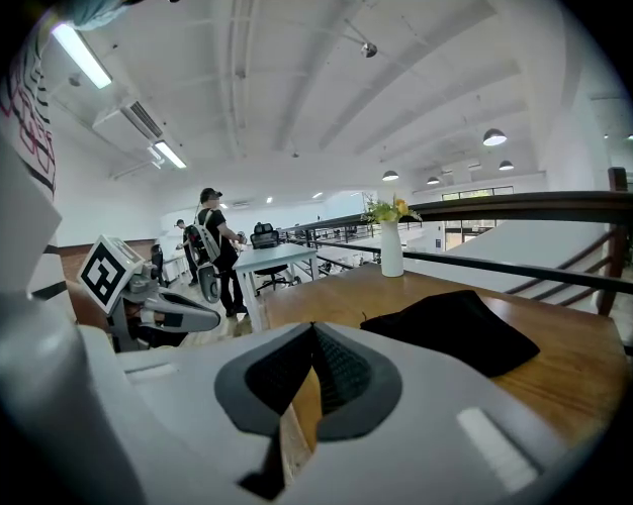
> Give the depth of the spot at pixel (358,127) relative to the camera. In cm, please. Round it. Say it as you would aloud.
three hundred forty-six centimetres
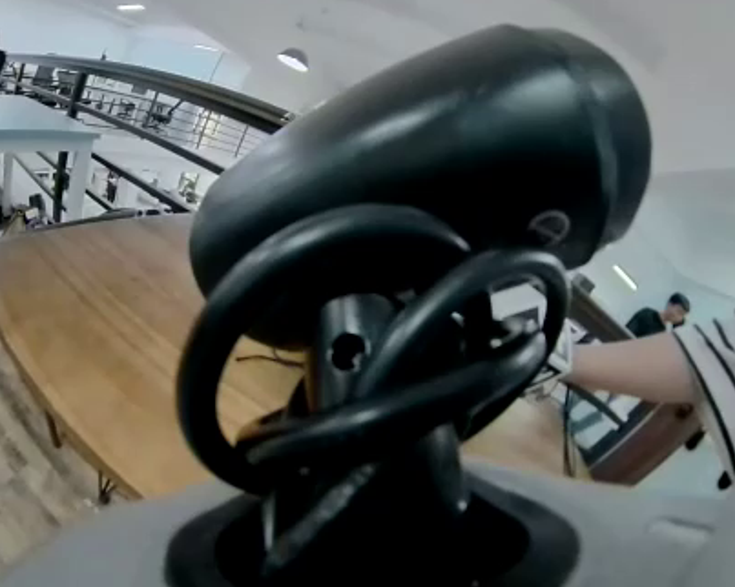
> Give the depth of the spot at pixel (279,387) relative to the camera. In cm, please. Round it. Say it as you would aloud.
twenty-seven centimetres
